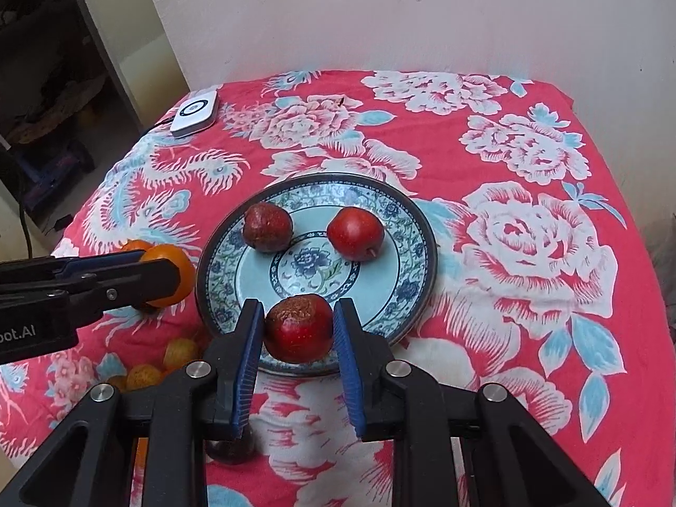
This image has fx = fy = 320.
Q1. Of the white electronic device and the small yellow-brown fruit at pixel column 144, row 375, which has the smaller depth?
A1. Looking at the white electronic device and the small yellow-brown fruit at pixel column 144, row 375, the camera sits closer to the small yellow-brown fruit.

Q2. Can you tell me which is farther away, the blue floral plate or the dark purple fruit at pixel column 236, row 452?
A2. Between the blue floral plate and the dark purple fruit at pixel column 236, row 452, the one lying at greater depth is the blue floral plate.

